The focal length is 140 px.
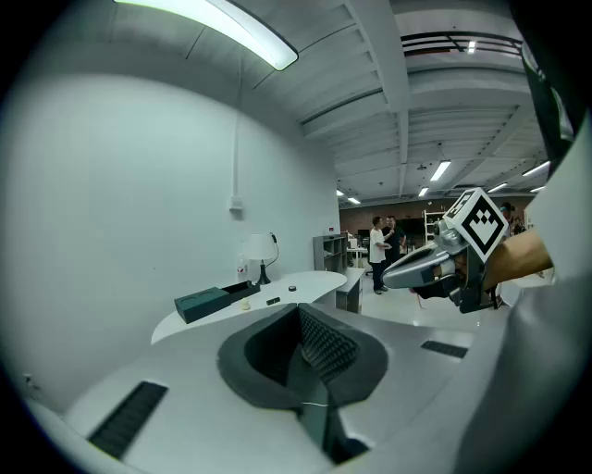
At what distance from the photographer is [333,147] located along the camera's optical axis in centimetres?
223.5

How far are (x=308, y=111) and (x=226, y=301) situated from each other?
2.07m

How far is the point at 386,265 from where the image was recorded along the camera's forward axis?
2551 mm

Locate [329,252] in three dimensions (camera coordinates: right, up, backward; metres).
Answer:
(0.470, -0.209, -1.823)

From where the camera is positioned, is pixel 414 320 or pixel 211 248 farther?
pixel 414 320

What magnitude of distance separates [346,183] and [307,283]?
385.9 centimetres

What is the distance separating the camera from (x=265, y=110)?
1117mm

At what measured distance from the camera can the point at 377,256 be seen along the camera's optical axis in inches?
96.98

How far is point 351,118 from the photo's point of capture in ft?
4.08

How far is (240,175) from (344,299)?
5.349 feet

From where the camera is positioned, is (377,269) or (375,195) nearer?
(377,269)

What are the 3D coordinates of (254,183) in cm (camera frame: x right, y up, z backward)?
(-31.8, 42.5, -105.7)

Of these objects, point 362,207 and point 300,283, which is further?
point 362,207

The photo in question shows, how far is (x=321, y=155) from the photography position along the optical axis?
1.99m

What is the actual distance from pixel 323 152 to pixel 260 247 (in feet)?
6.49

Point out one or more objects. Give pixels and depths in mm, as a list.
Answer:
- dark teal box (203, 301): 544 mm

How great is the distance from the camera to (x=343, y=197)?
4.20m

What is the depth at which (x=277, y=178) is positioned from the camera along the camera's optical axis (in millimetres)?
1256
